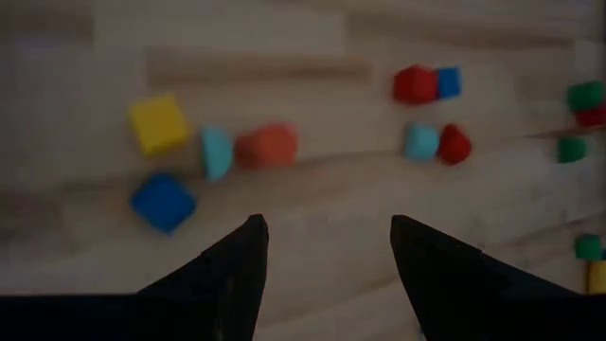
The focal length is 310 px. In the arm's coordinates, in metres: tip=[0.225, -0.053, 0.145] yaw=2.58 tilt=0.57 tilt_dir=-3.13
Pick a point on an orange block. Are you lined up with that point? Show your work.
Orange block: pixel (266, 148)
Going straight down, the gripper lands at: (227, 189)
Gap right in the picture ≈ 0.011 m
Gap up in the picture ≈ 0.032 m
Picture right, in the arm's axes = (cos(yaw), sin(yaw)) = (cos(2.58), sin(2.58)) = (-0.846, 0.533)
Picture up, in the arm's axes = (-sin(yaw), cos(yaw)) = (-0.533, -0.846)
Move = gap right × picture right + gap up × picture up = 0.011 × (-0.846, 0.533) + 0.032 × (-0.533, -0.846) = (-0.026, -0.021) m
Target = tip + move = (0.225, -0.053) + (-0.026, -0.021) = (0.199, -0.074) m
Distance to move = √((-0.026)² + (-0.021)²) = 0.033 m
Lined up (within 0.02 m)? 0.033 ≥ 0.02, so no
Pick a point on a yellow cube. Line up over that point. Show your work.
Yellow cube: pixel (156, 115)
Going straight down, the gripper lands at: (227, 189)
Gap right in the picture ≈ -0.052 m
Gap up in the picture ≈ 0.053 m
Picture right, in the arm's axes = (cos(yaw), sin(yaw)) = (cos(2.58), sin(2.58)) = (-0.846, 0.533)
Picture up, in the arm's axes = (-sin(yaw), cos(yaw)) = (-0.533, -0.846)
Move = gap right × picture right + gap up × picture up = -0.052 × (-0.846, 0.533) + 0.053 × (-0.533, -0.846) = (0.016, -0.073) m
Target = tip + move = (0.225, -0.053) + (0.016, -0.073) = (0.241, -0.126) m
Distance to move = √(0.016² + (-0.073)²) = 0.075 m
Already lined up (within 0.02 m)? 0.075 ≥ 0.02, so no
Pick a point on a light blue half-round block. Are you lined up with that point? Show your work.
Light blue half-round block: pixel (421, 143)
Going straight down, the gripper lands at: (227, 189)
Gap right in the picture ≈ 0.195 m
Gap up in the picture ≈ 0.040 m
Picture right, in the arm's axes = (cos(yaw), sin(yaw)) = (cos(2.58), sin(2.58)) = (-0.846, 0.533)
Picture up, in the arm's axes = (-sin(yaw), cos(yaw)) = (-0.533, -0.846)
Move = gap right × picture right + gap up × picture up = 0.195 × (-0.846, 0.533) + 0.040 × (-0.533, -0.846) = (-0.186, 0.070) m
Target = tip + move = (0.225, -0.053) + (-0.186, 0.070) = (0.039, 0.017) m
Distance to move = √((-0.186)² + 0.070²) = 0.199 m
Lined up (within 0.02 m)? 0.199 ≥ 0.02, so no
